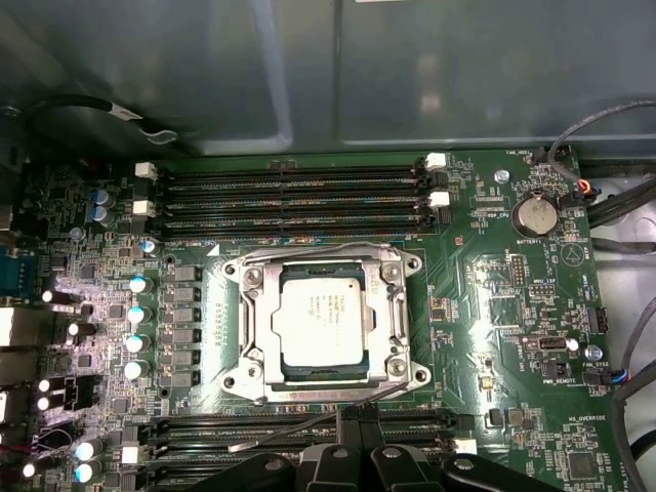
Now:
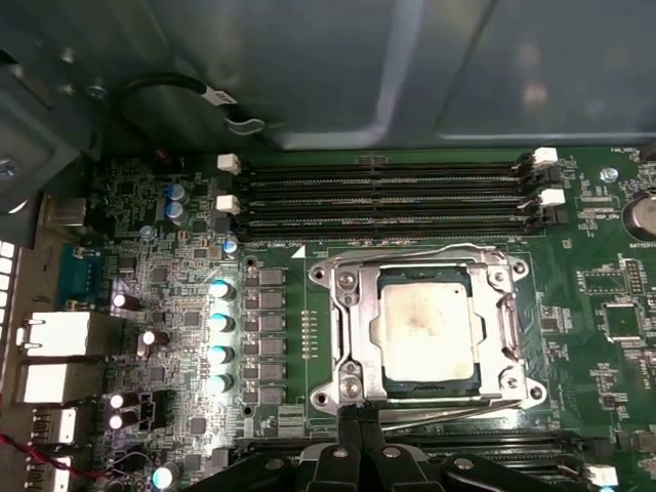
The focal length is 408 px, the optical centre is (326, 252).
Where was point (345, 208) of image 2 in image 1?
[256, 210]
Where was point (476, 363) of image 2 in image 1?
[365, 350]
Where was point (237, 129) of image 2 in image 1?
[152, 139]
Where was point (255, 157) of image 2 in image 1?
[176, 162]
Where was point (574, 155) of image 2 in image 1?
[472, 157]
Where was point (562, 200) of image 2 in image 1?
[446, 202]
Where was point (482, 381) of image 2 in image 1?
[370, 366]
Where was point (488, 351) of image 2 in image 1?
[377, 339]
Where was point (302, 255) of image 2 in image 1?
[216, 253]
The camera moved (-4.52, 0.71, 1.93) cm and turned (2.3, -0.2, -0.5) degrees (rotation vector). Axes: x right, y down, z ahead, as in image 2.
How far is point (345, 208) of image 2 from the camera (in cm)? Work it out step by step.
Same point in image 1: (256, 210)
Lens distortion: small
With the camera's turn undone = (256, 210) rotated by (-2.3, 0.2, 0.5) degrees = (258, 226)
Shift in x = 258 - 345 = -87 px
Pixels from centre = 258 - 326 = -68 px
Depth = (focal length * move right - pixels from centre * move ahead) / shift = (408 * (-4.52) - (-68) * 1.93) / (-87) = (-1844.16 - (-131.24)) / (-87) = -1712.92 / (-87) = 19.7 cm
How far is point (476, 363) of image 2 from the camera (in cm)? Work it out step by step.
Same point in image 1: (365, 350)
Lens distortion: small
With the camera's turn undone = (365, 350) rotated by (-2.3, 0.2, 0.5) degrees = (366, 368)
Shift in x = 366 - 476 = -110 px
Pixels from centre = 366 - 326 = 40 px
Depth = (focal length * move right - pixels from centre * move ahead) / shift = (408 * (-4.52) - 40 * 1.93) / (-110) = (-1844.16 - 77.2) / (-110) = -1921.36 / (-110) = 17.5 cm
